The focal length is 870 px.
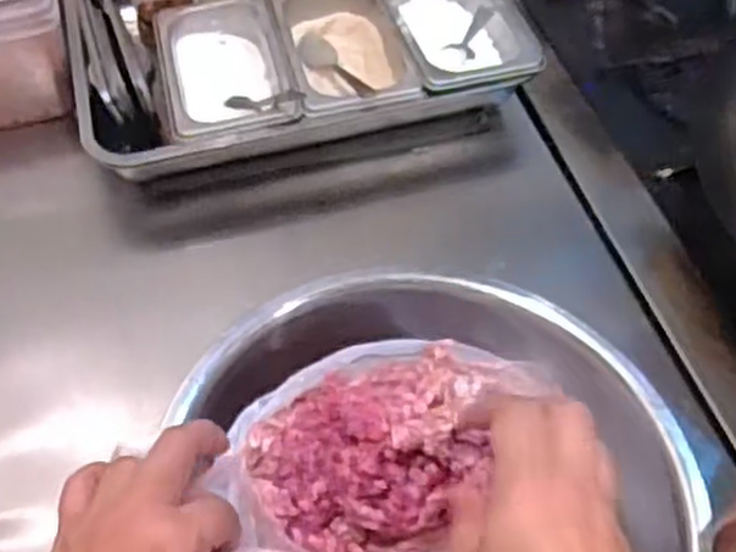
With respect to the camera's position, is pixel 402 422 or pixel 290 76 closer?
pixel 402 422

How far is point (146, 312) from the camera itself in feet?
2.197

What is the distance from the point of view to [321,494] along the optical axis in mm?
473

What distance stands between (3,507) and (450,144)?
46.5 centimetres

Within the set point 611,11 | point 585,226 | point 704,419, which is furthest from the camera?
point 611,11

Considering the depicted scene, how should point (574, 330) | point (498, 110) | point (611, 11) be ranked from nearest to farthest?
point (574, 330) < point (498, 110) < point (611, 11)

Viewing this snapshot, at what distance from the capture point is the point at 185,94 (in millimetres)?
739

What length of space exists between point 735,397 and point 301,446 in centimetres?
32.4

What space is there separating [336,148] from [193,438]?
1.200 ft

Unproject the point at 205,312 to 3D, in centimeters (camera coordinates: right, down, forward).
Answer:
(-13.0, 2.9, 68.0)

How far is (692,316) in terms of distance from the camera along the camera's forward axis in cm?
66.9

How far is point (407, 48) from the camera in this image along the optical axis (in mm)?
737

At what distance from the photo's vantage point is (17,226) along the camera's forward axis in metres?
0.685

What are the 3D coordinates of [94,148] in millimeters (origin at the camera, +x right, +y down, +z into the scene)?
(-223, -105, 684)

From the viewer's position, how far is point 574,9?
0.903 meters

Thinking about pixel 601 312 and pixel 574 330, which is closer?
pixel 574 330

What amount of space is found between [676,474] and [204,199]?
1.310ft

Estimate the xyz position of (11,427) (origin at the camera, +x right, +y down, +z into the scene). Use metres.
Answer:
(-0.252, 0.107, 0.588)

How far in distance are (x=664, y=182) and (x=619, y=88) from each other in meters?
0.132

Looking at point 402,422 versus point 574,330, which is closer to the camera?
point 402,422

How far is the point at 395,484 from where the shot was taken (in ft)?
1.539

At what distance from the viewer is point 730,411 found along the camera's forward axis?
62.1cm

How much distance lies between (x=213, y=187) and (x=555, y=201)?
279 millimetres
